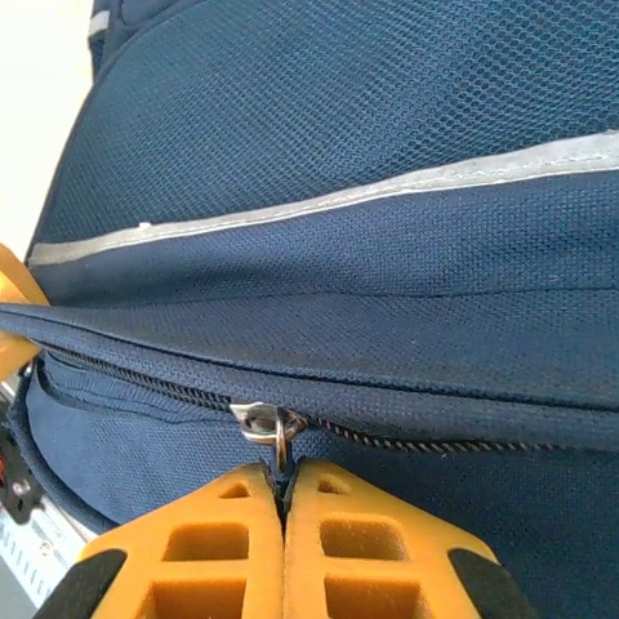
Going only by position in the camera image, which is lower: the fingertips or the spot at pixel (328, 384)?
the fingertips
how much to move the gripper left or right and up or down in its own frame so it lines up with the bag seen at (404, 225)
right 0.023 m, up 0.041 m
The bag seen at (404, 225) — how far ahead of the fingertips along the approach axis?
0.031 m
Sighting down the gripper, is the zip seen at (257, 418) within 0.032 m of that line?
yes
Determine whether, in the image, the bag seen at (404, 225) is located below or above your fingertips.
above
